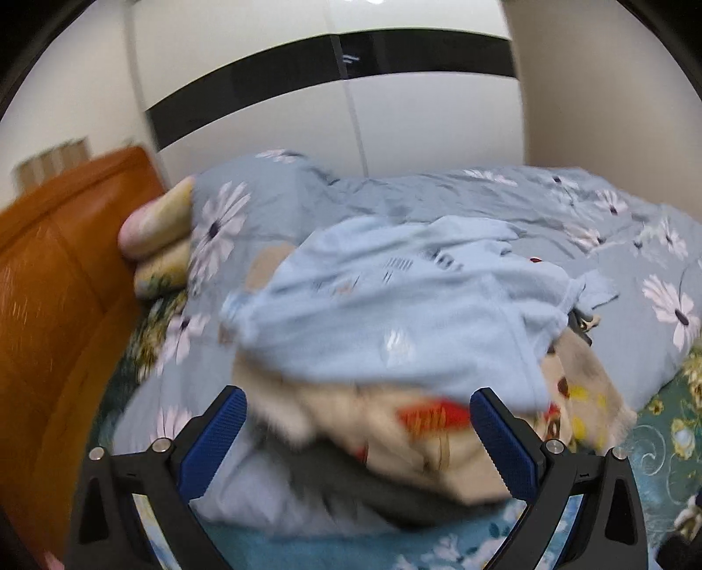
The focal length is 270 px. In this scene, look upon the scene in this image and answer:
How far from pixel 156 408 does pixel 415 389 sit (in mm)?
404

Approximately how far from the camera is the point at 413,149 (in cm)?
121.0

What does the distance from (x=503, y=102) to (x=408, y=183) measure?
92.1 cm

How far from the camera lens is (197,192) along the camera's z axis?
1.884 feet

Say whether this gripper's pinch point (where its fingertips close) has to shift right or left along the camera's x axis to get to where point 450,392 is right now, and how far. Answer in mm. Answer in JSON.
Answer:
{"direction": "right", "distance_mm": 57}

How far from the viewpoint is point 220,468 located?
0.253m

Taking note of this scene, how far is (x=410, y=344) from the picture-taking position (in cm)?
17.2

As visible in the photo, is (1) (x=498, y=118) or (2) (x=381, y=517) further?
(1) (x=498, y=118)

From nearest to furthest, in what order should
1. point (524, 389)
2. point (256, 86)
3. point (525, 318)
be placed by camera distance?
point (524, 389) < point (525, 318) < point (256, 86)

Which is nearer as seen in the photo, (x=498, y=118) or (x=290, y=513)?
(x=290, y=513)

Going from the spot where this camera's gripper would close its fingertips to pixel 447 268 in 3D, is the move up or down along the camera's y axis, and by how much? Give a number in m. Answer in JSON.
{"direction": "up", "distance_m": 0.066}

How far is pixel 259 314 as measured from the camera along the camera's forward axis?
192 millimetres

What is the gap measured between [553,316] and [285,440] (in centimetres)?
25.4

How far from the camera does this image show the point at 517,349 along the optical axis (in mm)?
160

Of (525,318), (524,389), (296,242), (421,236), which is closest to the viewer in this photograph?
(524,389)

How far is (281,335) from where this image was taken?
7.09 inches

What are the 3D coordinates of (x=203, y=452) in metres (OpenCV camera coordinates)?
(-0.048, 0.046, 0.067)

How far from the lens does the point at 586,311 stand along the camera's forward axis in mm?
255

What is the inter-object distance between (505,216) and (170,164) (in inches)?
63.16

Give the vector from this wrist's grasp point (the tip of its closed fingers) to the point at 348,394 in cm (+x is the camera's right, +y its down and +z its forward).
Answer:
(-0.4, 2.0, 3.3)

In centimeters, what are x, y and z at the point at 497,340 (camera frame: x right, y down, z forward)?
(9.5, 2.3, 16.3)

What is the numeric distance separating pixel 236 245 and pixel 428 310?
0.490 meters

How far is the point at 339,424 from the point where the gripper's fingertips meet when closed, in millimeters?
51

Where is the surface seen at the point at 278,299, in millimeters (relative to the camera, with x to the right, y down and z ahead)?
(-60, -6, 206)

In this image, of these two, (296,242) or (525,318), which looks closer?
(525,318)

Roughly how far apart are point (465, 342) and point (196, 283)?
1.939 feet

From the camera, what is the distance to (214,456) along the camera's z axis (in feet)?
0.243
